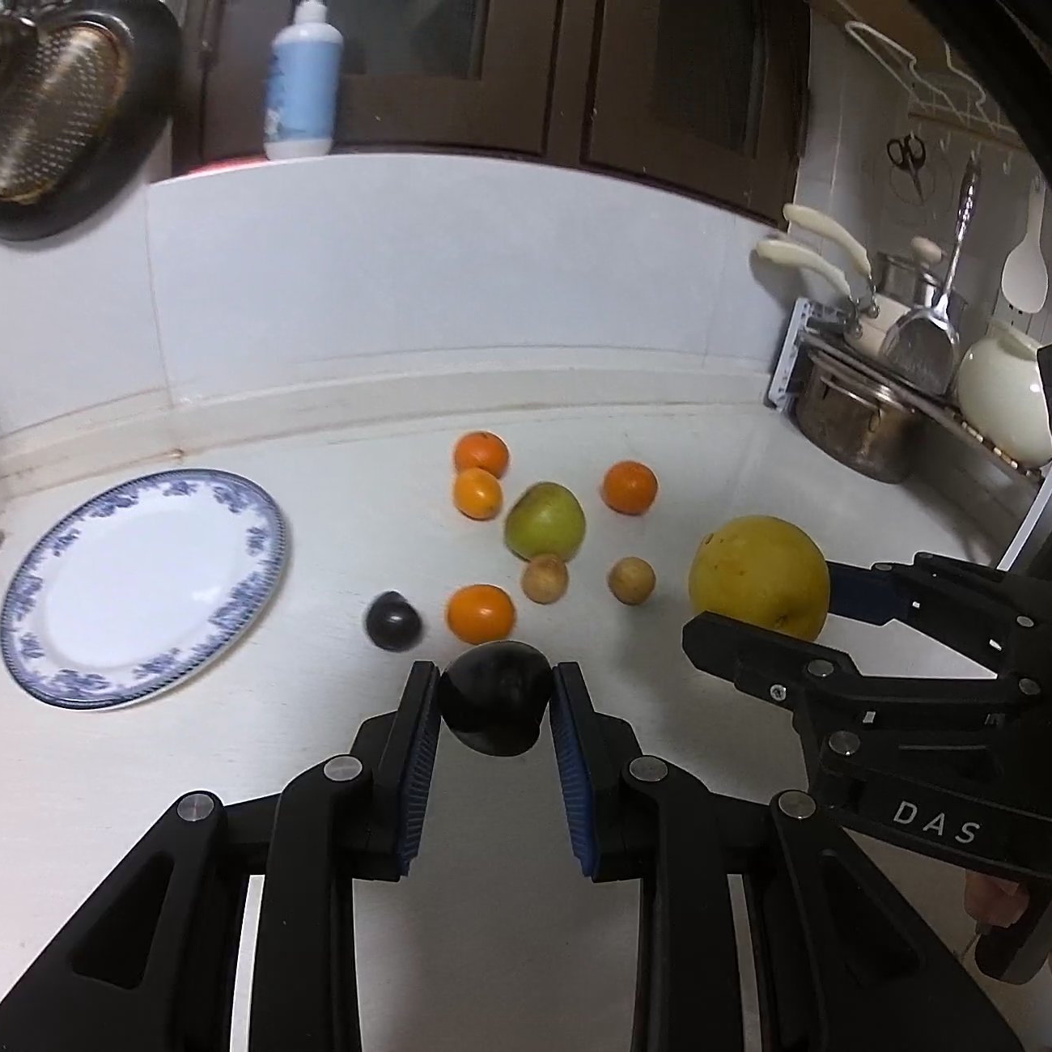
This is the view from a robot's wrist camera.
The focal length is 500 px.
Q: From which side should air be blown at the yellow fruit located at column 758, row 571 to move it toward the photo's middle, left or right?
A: right
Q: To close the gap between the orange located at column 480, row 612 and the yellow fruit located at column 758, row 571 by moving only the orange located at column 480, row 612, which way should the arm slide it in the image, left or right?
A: right
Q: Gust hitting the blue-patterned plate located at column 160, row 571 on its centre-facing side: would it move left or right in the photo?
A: left
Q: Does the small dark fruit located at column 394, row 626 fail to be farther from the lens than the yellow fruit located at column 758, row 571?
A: no
